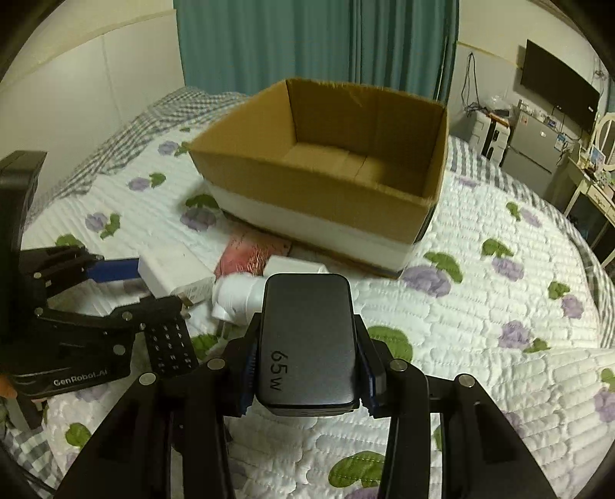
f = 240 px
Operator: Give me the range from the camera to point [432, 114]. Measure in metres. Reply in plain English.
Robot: 0.21 m or so.
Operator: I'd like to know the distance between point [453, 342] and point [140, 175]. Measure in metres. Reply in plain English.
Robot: Best guess: 0.47 m.
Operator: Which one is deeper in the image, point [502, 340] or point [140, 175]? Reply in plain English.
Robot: Point [140, 175] is further away.
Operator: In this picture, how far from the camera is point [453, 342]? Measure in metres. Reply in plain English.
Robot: It's about 0.16 m away.
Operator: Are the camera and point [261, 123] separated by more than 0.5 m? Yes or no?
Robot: No.
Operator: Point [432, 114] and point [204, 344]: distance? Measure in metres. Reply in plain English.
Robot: Estimated: 0.34 m.
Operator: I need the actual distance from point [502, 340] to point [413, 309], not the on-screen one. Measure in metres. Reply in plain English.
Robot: Around 0.10 m.
